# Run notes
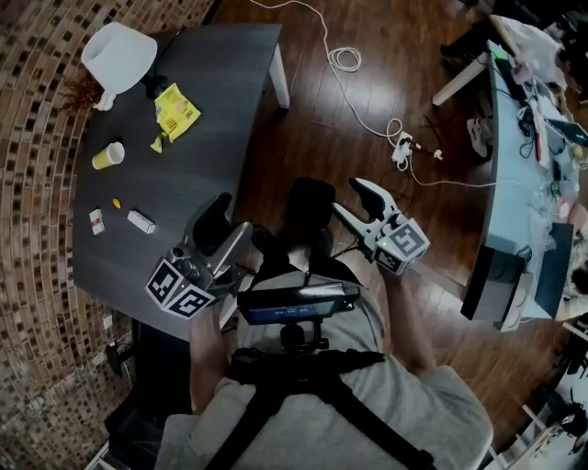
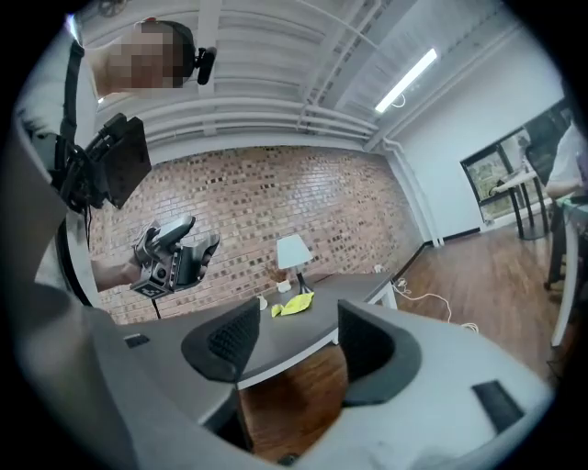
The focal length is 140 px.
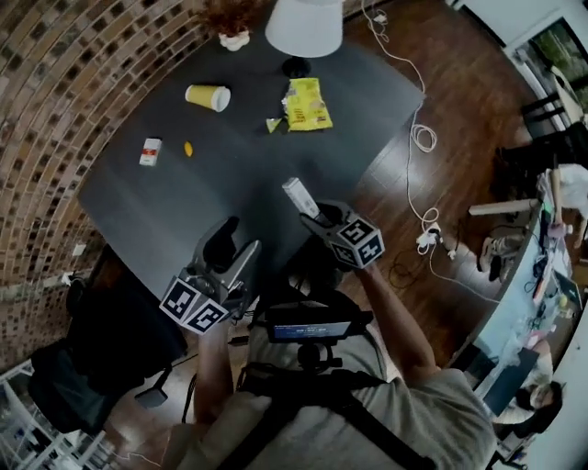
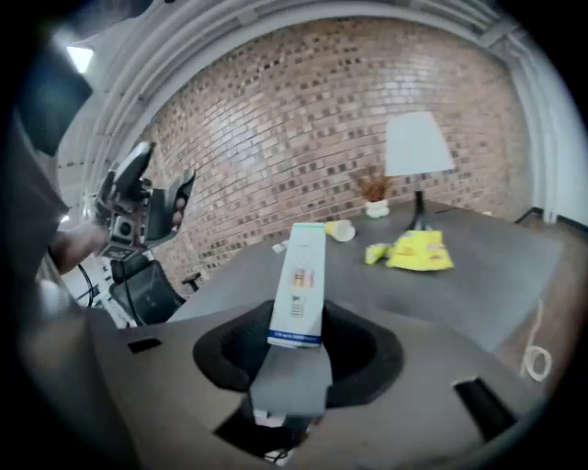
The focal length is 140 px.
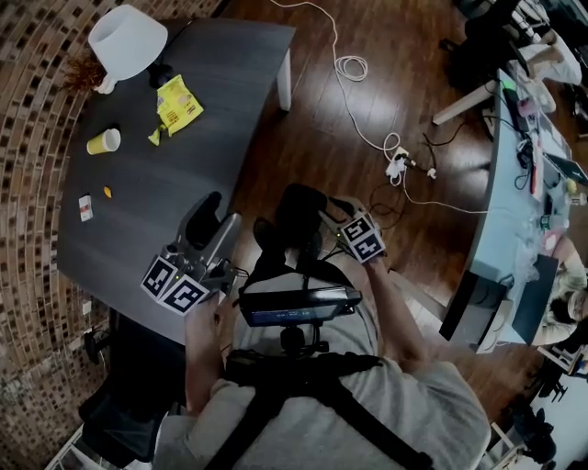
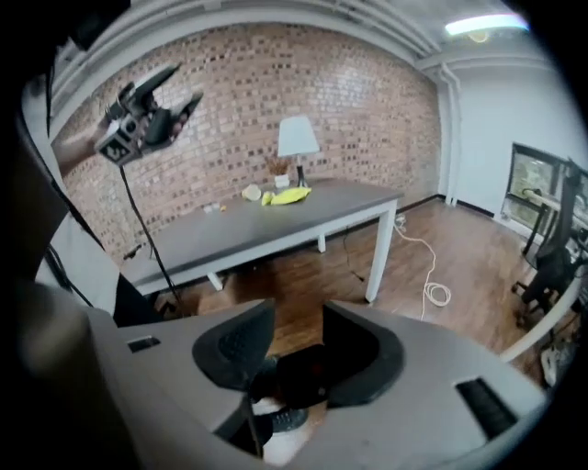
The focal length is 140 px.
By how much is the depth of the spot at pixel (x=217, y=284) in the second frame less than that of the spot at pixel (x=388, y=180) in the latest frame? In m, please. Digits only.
0.47
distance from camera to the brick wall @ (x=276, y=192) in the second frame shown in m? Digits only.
1.47
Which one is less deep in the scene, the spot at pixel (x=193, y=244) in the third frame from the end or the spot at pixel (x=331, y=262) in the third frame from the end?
spot at pixel (x=331, y=262) in the third frame from the end
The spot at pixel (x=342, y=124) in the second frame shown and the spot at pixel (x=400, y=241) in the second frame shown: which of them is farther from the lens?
spot at pixel (x=400, y=241) in the second frame shown
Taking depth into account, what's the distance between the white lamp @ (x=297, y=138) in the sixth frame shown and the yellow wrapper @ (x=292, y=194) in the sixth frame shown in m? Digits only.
0.28
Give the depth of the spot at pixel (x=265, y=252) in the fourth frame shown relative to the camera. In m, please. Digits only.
0.70
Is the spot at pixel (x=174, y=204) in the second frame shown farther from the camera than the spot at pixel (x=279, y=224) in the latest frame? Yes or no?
yes
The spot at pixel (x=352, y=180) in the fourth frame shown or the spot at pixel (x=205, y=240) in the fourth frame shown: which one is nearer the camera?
spot at pixel (x=352, y=180) in the fourth frame shown
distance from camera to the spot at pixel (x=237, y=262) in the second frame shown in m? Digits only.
1.17
